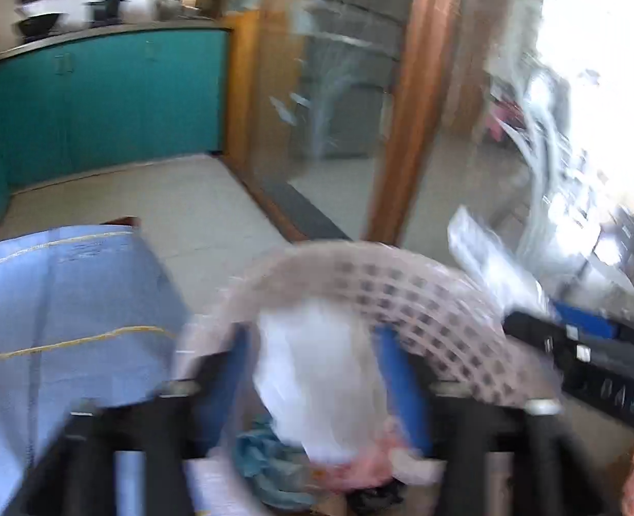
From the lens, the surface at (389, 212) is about 69 cm away.
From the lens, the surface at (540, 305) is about 16 cm away.
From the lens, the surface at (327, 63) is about 76 cm away.
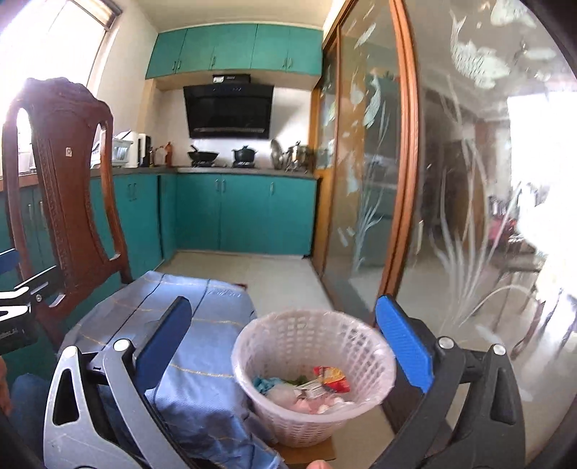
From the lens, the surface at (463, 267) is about 42 cm away.
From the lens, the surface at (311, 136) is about 233 cm away.
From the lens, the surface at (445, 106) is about 44 cm away.
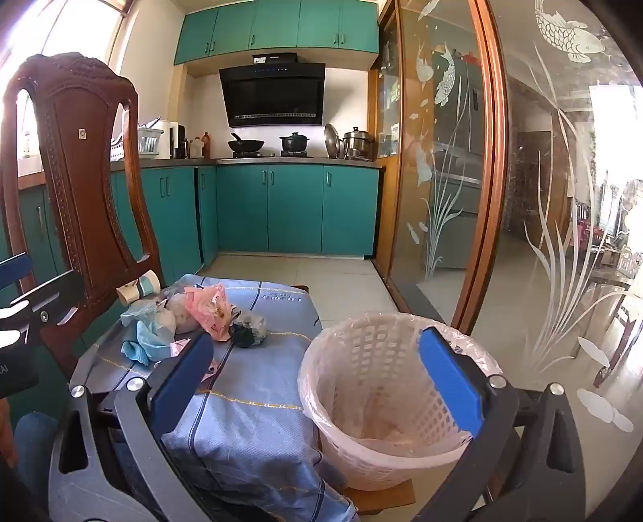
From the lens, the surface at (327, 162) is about 177 cm away.
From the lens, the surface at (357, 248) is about 203 cm away.
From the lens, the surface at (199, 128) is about 207 cm away.
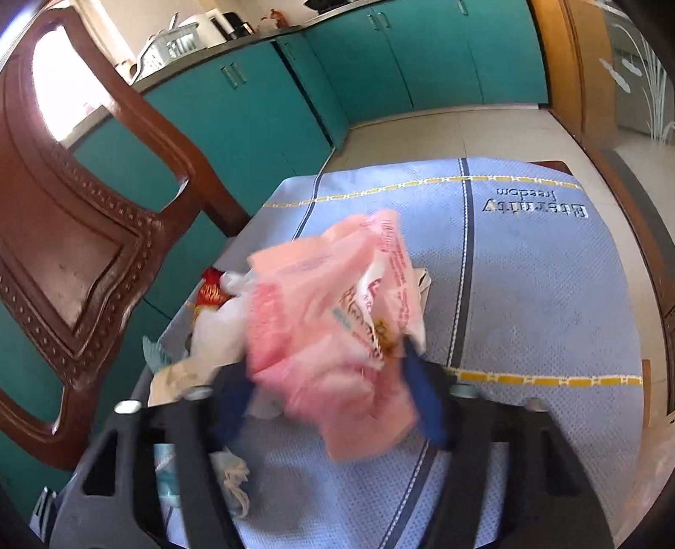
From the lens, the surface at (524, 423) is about 5 cm away.
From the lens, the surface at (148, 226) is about 23 cm away.
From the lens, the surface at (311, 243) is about 13 cm away.
